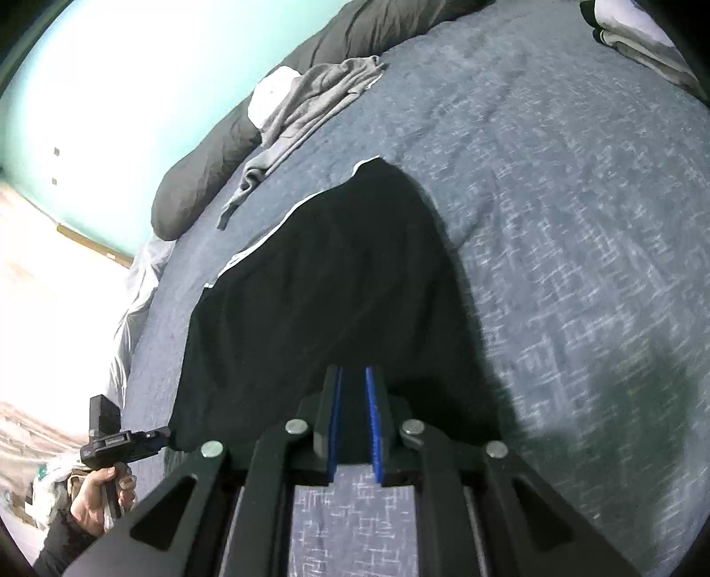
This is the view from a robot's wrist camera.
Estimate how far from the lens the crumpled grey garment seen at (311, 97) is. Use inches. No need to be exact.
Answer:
The camera is 23 inches from the crumpled grey garment seen at (311, 97).
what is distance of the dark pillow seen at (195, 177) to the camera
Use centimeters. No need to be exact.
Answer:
89 centimeters or so.
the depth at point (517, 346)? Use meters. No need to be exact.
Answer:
I'd say 0.14 meters.
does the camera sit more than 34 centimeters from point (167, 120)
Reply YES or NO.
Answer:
YES
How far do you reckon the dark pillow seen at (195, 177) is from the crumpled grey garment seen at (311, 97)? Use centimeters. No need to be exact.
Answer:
I get 61 centimeters.
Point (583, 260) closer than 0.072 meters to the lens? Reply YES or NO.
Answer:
NO
